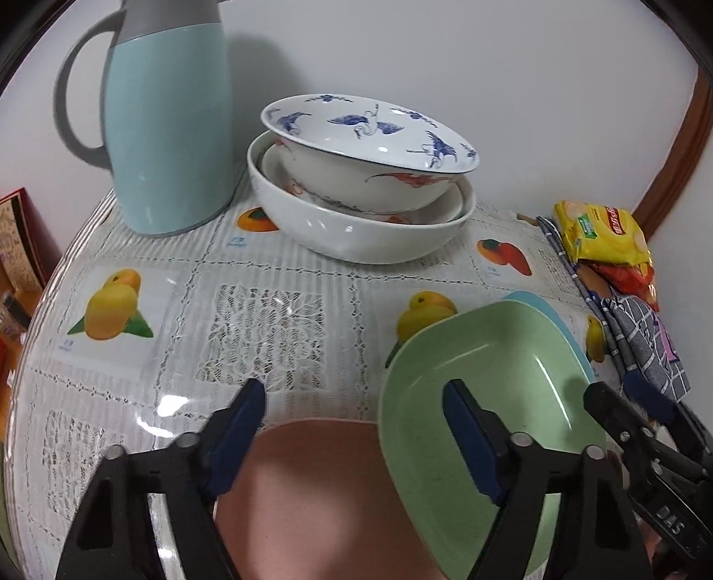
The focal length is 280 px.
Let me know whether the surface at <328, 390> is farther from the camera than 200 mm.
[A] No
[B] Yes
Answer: [A]
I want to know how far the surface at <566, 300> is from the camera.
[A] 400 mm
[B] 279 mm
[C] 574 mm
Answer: [B]
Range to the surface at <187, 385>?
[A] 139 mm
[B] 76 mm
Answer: [A]
